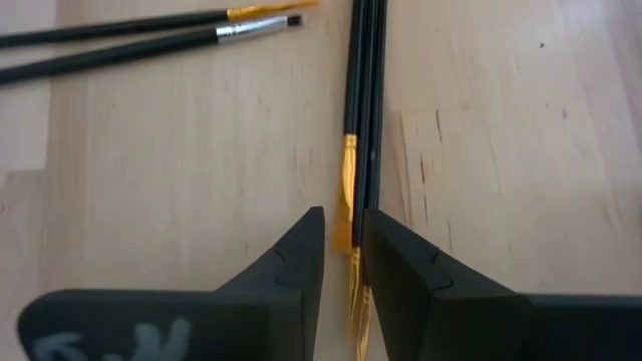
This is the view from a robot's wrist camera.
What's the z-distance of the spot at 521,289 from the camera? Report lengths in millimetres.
127 mm from the camera.

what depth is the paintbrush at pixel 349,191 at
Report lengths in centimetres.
12.4 cm.

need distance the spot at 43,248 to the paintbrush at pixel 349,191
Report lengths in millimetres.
About 115 mm apart.

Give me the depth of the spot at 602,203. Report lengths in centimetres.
It's 13.6 cm away.

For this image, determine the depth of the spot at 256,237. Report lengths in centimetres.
Somewhere near 12.4 cm.

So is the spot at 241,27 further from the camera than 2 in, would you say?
Yes.

